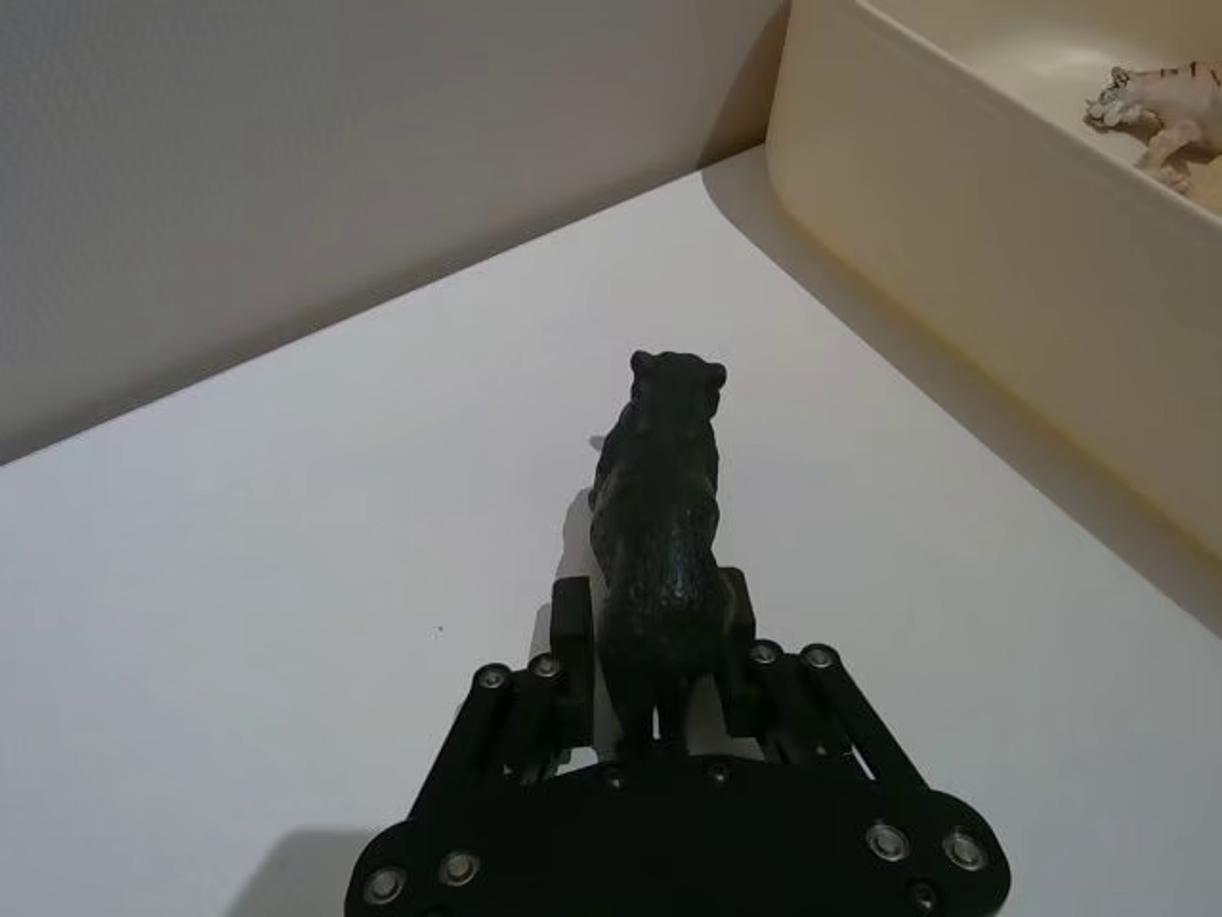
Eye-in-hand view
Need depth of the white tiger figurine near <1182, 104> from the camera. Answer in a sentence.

That's 0.296 m.

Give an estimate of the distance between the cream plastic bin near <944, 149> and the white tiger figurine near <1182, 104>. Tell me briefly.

Somewhere around 0.185 m.

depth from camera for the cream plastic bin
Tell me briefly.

Somewhere near 0.192 m.

